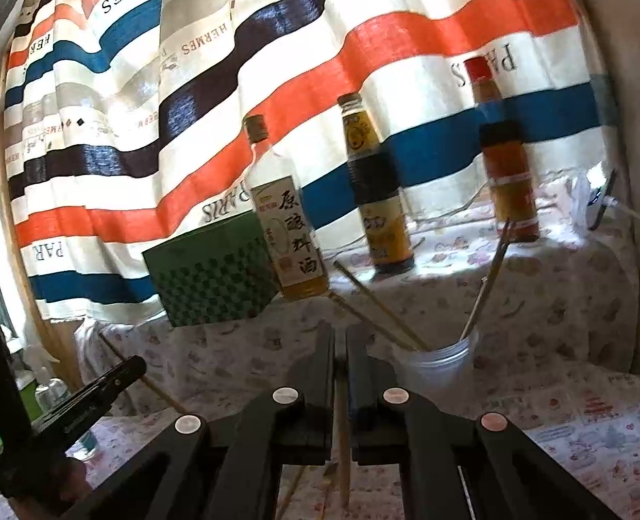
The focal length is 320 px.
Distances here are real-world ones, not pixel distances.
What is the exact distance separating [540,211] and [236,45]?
52.8cm

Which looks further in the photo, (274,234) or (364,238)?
(364,238)

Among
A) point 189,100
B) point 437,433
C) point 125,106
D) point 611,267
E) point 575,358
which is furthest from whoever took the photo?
point 125,106

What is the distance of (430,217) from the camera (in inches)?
13.58

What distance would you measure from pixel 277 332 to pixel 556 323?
0.387 meters

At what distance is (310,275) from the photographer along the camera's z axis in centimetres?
42.4

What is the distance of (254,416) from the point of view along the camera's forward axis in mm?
74

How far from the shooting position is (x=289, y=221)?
15.95 inches

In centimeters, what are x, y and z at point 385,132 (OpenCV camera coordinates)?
(7.7, -15.2, 34.9)

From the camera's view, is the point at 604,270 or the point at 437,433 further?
the point at 604,270

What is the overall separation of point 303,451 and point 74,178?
2.121 ft

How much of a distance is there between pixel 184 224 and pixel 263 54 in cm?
31.5

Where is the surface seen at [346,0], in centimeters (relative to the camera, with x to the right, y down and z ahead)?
(2.6, -31.0, 28.4)

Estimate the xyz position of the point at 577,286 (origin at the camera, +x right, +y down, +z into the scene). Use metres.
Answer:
(0.320, 0.036, 0.298)

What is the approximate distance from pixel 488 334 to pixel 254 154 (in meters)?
0.393

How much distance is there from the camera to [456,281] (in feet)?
1.159

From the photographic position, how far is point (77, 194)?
1.555 feet

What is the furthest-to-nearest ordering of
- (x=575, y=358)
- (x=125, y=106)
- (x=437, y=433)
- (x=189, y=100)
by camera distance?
(x=125, y=106) → (x=189, y=100) → (x=575, y=358) → (x=437, y=433)

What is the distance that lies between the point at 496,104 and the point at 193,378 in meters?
0.642

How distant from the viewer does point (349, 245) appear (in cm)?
46.7

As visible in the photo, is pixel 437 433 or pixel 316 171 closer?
pixel 437 433

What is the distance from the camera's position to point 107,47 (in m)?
0.402

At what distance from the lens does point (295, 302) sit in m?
0.426
